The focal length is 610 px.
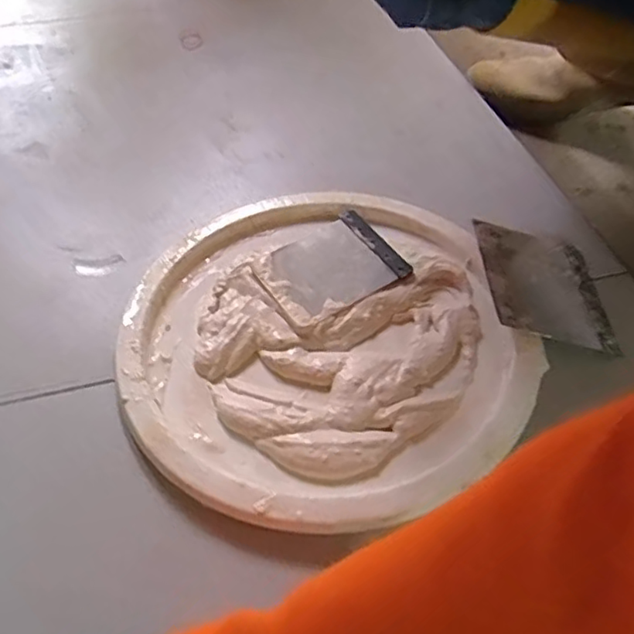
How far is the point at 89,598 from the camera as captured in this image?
1.166ft

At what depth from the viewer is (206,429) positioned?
40.1 cm

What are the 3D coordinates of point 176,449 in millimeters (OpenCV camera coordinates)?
(-88, 83, 380)

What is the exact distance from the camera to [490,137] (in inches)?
25.27

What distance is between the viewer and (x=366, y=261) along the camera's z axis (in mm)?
480

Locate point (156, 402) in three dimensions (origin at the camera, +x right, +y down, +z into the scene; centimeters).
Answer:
(-10.7, 5.7, 40.3)

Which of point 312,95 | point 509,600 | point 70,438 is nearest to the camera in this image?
point 509,600

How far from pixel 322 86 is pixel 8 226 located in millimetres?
370

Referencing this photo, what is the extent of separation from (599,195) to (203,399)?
1.468ft

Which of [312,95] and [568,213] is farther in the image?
[312,95]

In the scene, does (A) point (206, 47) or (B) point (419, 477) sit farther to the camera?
(A) point (206, 47)

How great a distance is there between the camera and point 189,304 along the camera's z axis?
18.65 inches

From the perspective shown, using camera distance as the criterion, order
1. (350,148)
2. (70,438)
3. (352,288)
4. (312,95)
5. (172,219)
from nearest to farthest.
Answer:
(70,438) < (352,288) < (172,219) < (350,148) < (312,95)

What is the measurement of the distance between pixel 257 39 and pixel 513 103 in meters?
0.331

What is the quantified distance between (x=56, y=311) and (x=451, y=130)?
1.410ft

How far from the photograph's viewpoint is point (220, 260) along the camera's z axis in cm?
50.3

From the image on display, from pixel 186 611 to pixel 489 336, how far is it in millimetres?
270

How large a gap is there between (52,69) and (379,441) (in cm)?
60.9

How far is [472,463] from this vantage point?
371mm

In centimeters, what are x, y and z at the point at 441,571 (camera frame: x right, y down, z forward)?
(3.8, 7.7, 18.4)

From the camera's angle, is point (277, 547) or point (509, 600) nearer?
point (509, 600)

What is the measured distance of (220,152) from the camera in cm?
61.1

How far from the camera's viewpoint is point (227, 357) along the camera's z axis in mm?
434
